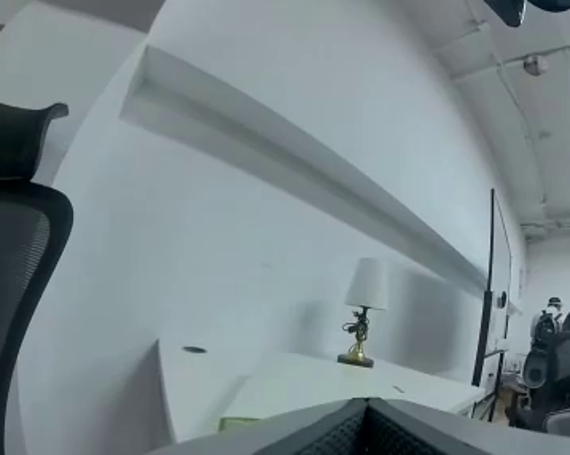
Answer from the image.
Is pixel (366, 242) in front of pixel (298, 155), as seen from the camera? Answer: No.
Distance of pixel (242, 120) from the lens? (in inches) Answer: Relative to the camera, pixel (242, 120) sits at a depth of 33.9 in.
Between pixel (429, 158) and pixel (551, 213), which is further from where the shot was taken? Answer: Depth comparison of pixel (551, 213) and pixel (429, 158): the farther is pixel (551, 213).
